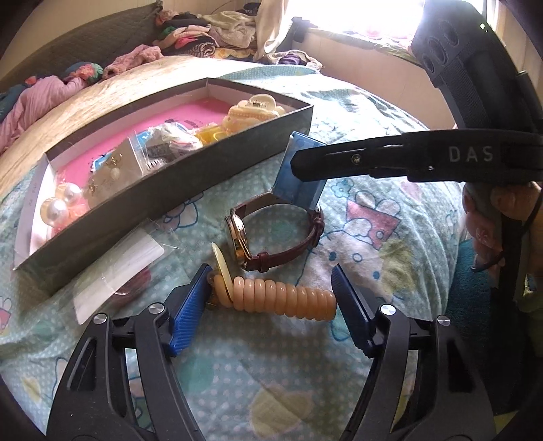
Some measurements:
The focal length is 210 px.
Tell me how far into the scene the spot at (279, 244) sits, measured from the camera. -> 13.9 centimeters
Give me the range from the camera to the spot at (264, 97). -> 19.7 centimeters
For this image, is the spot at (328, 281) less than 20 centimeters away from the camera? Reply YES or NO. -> YES
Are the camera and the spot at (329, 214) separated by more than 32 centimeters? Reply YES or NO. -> NO
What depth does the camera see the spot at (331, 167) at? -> 10.4 centimeters
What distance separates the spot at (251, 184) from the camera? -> 16.9 centimeters
